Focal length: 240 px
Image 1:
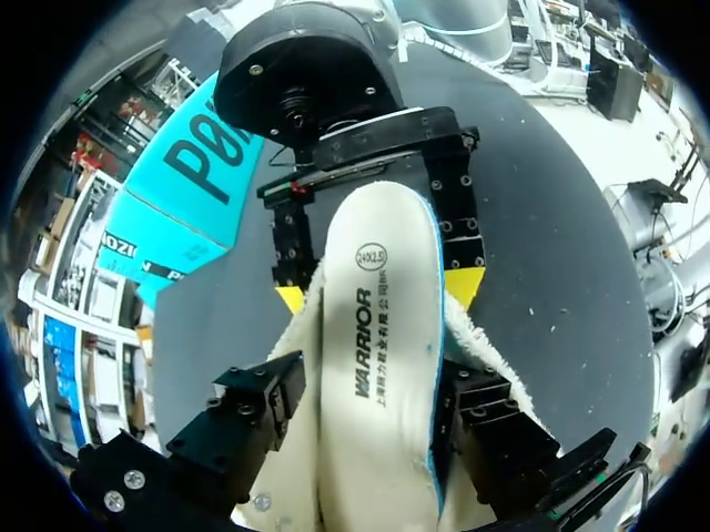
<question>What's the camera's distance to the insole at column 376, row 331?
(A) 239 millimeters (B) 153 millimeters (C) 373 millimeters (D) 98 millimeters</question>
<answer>(D) 98 millimeters</answer>
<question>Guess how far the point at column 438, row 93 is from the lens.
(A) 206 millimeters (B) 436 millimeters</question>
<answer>(A) 206 millimeters</answer>
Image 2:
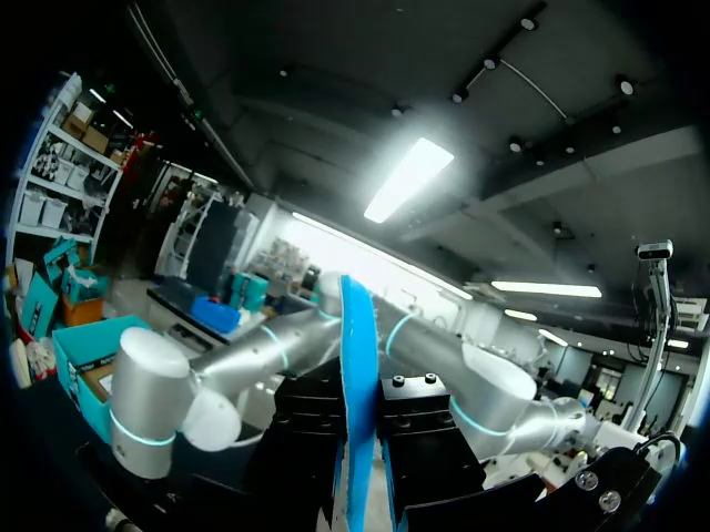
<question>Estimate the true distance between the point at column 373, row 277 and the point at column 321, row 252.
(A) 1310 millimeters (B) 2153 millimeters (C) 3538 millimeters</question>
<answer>(A) 1310 millimeters</answer>
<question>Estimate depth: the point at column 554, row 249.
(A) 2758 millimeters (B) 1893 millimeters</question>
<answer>(A) 2758 millimeters</answer>
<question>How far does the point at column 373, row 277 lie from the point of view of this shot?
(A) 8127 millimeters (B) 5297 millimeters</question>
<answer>(B) 5297 millimeters</answer>
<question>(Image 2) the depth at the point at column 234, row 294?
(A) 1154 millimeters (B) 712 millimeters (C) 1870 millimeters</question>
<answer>(C) 1870 millimeters</answer>
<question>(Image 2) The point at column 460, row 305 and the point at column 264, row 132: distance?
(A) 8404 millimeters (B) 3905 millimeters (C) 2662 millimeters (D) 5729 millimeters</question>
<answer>(D) 5729 millimeters</answer>
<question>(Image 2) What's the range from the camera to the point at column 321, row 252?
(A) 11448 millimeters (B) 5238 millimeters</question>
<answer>(B) 5238 millimeters</answer>
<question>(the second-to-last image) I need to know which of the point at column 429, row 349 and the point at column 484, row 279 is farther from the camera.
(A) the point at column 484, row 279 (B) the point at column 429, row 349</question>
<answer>(A) the point at column 484, row 279</answer>
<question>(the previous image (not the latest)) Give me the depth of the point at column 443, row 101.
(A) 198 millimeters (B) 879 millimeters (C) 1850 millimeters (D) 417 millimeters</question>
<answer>(A) 198 millimeters</answer>
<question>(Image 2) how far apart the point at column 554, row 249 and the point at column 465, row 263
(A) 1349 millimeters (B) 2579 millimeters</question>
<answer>(B) 2579 millimeters</answer>
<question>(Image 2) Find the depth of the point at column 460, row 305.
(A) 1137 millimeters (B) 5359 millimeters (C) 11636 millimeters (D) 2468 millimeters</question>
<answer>(B) 5359 millimeters</answer>
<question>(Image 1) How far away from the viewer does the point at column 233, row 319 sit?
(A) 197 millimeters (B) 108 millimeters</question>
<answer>(A) 197 millimeters</answer>
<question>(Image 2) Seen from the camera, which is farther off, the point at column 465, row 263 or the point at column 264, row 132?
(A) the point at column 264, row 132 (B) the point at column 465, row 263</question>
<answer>(B) the point at column 465, row 263</answer>
